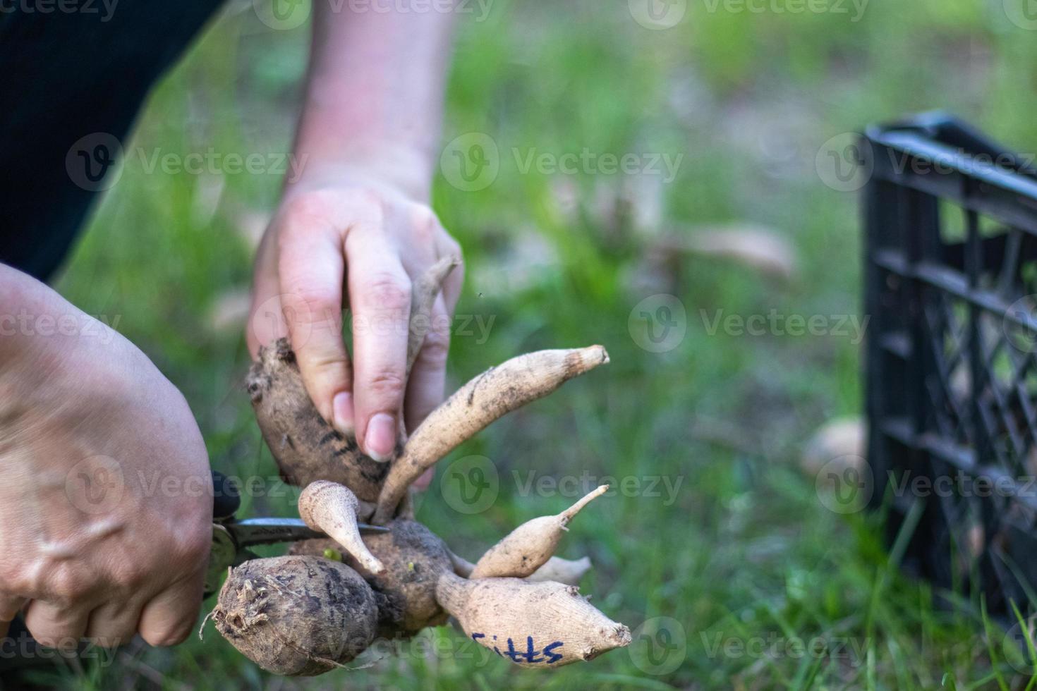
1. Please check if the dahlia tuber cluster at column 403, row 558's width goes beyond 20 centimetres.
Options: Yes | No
No
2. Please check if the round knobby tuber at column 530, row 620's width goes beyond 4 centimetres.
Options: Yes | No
No
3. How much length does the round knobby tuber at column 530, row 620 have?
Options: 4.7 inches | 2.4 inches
2.4 inches
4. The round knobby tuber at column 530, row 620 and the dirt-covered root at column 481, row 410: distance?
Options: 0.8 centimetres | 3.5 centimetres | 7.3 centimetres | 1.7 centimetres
7.3 centimetres
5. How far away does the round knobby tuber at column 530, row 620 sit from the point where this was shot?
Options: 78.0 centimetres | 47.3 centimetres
47.3 centimetres
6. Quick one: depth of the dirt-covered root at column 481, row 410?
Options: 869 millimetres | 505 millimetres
505 millimetres
